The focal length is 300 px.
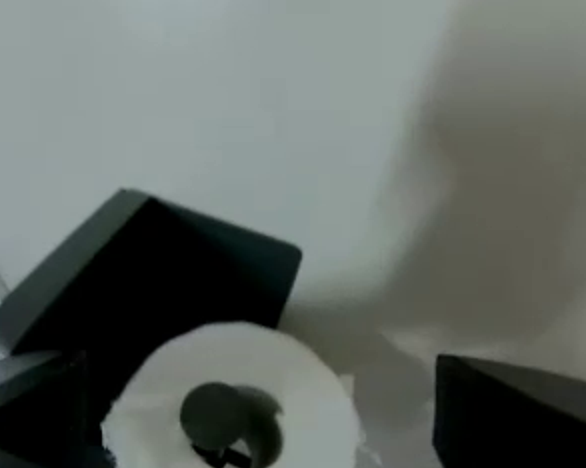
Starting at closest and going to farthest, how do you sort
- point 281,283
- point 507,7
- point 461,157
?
point 507,7
point 461,157
point 281,283

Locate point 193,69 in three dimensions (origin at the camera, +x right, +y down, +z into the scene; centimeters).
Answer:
(-3.5, -5.9, 9.5)

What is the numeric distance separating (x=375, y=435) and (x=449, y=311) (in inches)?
5.25

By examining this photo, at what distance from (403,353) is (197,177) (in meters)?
0.15

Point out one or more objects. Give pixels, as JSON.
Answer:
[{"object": "white toilet paper roll", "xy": [229, 439]}]

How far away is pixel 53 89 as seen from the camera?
0.11m

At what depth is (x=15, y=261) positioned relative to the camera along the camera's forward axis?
280 mm

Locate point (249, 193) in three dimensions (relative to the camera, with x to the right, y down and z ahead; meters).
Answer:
(-0.019, -0.017, 0.126)

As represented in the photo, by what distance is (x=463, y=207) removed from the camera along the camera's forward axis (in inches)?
4.19

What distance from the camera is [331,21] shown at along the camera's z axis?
77 millimetres

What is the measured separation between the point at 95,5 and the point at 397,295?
0.18 m

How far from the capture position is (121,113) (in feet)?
0.37

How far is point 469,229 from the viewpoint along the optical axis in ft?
0.37

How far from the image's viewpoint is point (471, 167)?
9.6cm

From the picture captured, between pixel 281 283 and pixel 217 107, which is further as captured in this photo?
pixel 281 283

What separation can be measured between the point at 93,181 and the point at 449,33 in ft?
0.58

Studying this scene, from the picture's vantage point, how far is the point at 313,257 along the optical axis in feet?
0.46

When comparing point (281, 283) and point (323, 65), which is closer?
point (323, 65)
